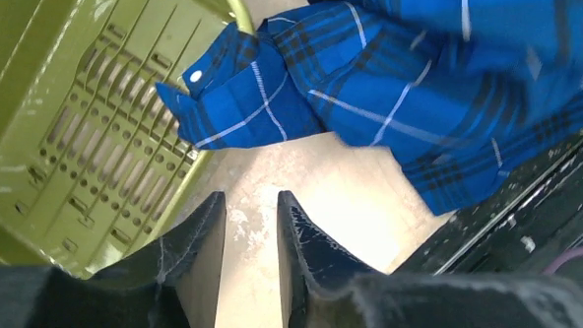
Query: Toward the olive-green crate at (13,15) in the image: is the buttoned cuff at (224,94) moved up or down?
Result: Up.
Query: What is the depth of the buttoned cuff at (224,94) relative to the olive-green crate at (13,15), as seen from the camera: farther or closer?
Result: Closer.
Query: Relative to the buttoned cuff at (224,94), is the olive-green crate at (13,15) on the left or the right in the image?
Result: Left.
